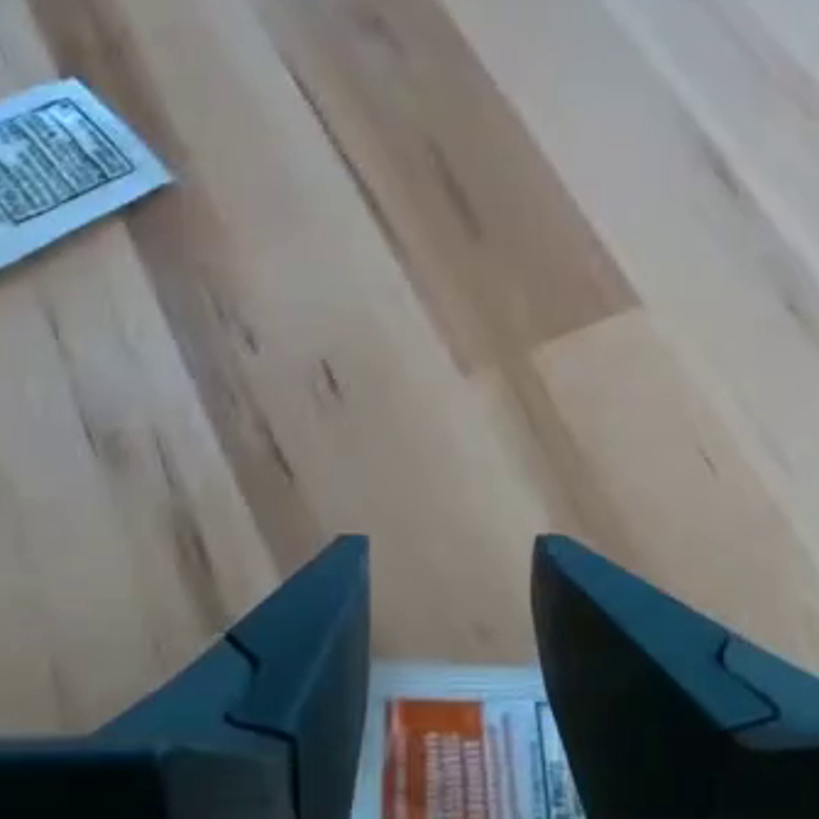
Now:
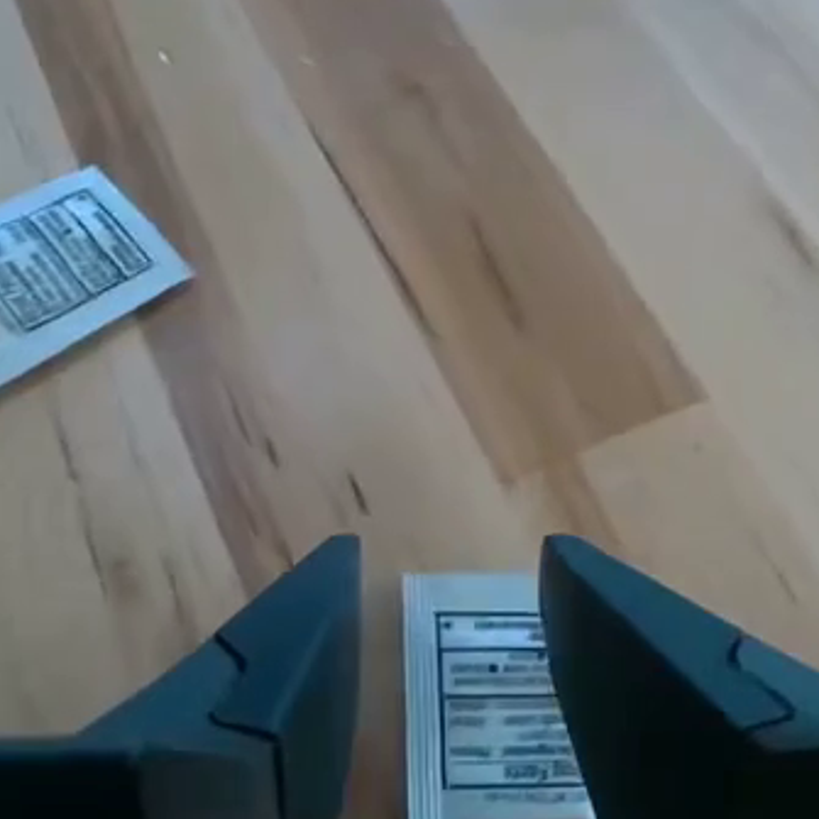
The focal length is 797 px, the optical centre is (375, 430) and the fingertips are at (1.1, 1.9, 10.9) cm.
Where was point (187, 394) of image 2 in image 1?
[170, 286]
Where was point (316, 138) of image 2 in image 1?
[286, 62]
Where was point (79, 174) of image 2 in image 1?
[60, 84]
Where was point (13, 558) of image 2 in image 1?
[11, 428]
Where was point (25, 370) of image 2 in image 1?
[15, 259]
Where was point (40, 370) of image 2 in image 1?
[29, 259]
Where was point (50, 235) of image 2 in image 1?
[35, 138]
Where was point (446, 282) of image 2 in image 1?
[408, 195]
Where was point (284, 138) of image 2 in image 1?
[256, 61]
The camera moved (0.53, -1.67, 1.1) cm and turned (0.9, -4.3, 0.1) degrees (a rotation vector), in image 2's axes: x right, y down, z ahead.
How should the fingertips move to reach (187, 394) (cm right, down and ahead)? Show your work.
Match in image 1: (170, 286)
Lens distortion: small
Corrected for the turn = (170, 286) rotated by (-0.9, 4.3, -0.1) degrees = (233, 301)
Disparity in y = 301 − 394 = -93 px
Pixels from centre = 301 − 430 = -129 px
Depth = (focal length × move down − pixels from centre × move ahead) / disparity = (797 × (-1.67) − (-129) × 1.1) / (-93) = (-1330.99 − (-141.9)) / (-93) = -1189.09 / (-93) = 12.8 cm
Right of the camera = (x − centre x) × depth / focal length = (187 − 375) × 12.8 / 797 = -3.0 cm
Down from the camera = (y − centre y) × depth / focal length = (394 − 430) × 12.8 / 797 = -0.6 cm
From the fingertips = (right, down, depth) − fingertips = (-3.0, -0.6, 12.8) − (1.1, 1.9, 10.9) = (-4.1, -2.5, 1.9) cm
Would the fingertips close on that exact spot? no
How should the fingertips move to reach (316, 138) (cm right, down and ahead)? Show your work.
Match in image 1: (286, 62)
Lens distortion: small
Corrected for the turn = (286, 62) rotated by (-0.9, 4.3, -0.1) degrees = (346, 79)
Disparity in y = 79 − 138 = -59 px
Pixels from centre = 79 − 430 = -351 px
Depth = (focal length × move down − pixels from centre × move ahead) / disparity = (797 × (-1.67) − (-351) × 1.1) / (-59) = (-1330.99 − (-386.1)) / (-59) = -944.89 / (-59) = 16.0 cm
Right of the camera = (x − centre x) × depth / focal length = (316 − 375) × 16.0 / 797 = -1.2 cm
Down from the camera = (y − centre y) × depth / focal length = (138 − 430) × 16.0 / 797 = -5.9 cm
From the fingertips = (right, down, depth) − fingertips = (-1.2, -5.9, 16.0) − (1.1, 1.9, 10.9) = (-2.3, -7.8, 5.1) cm
Would the fingertips close on that exact spot? no
